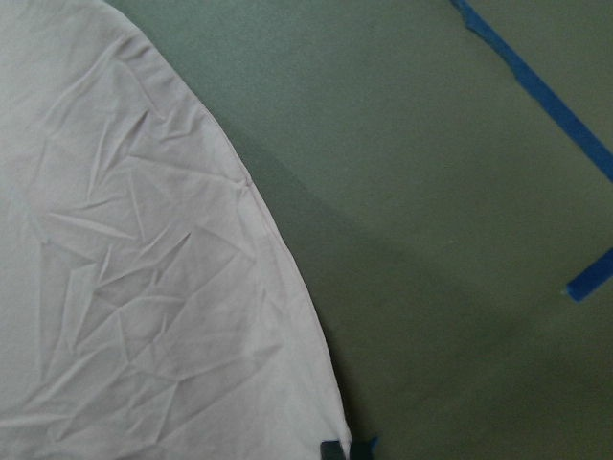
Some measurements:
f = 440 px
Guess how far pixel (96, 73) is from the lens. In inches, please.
10.2 inches.
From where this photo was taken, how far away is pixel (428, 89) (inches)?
9.5 inches.
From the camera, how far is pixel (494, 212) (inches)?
8.9 inches.
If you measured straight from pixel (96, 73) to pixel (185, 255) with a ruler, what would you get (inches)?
4.8 inches.
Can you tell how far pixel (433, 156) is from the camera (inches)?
9.2 inches.
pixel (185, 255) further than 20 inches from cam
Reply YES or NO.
NO.
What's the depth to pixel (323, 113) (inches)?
9.6 inches.
